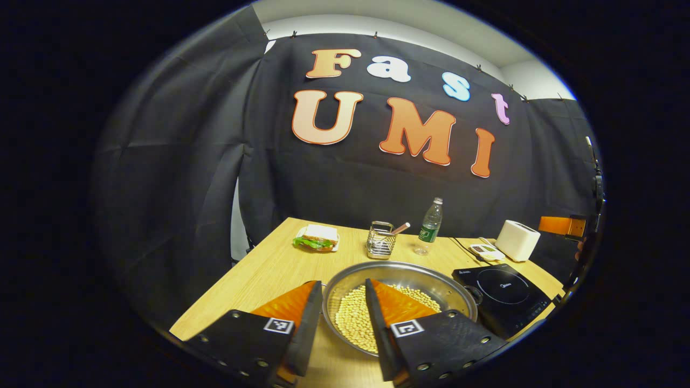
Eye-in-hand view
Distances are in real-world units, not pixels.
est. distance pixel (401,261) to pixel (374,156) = 20.4 in.
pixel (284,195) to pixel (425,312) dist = 33.5 in.
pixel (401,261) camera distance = 19.8 in.
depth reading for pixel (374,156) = 29.9 in.
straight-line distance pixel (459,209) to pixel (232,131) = 47.8 in.
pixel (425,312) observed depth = 3.1 in.
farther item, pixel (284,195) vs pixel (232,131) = Pixel (284,195).
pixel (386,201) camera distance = 32.2 in.
